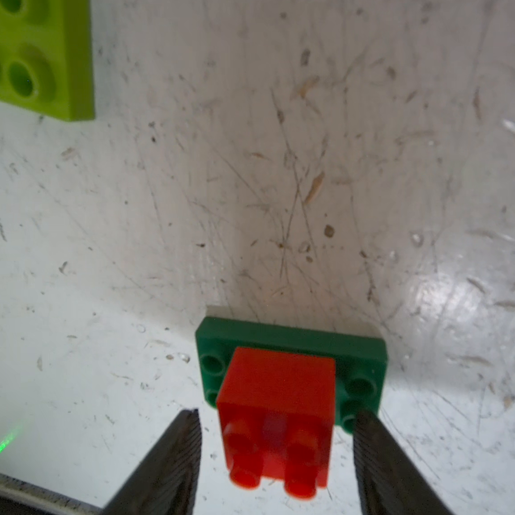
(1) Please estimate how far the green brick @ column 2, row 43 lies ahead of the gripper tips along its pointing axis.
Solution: 2.5 cm from the fingertips.
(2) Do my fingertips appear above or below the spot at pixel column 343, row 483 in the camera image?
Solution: In the camera image, the fingertips are above the spot at pixel column 343, row 483.
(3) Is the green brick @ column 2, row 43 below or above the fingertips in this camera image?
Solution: The green brick @ column 2, row 43 appears above the fingertips in the camera image.
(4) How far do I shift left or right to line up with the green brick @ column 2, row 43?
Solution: Looks like 6.7 cm left.
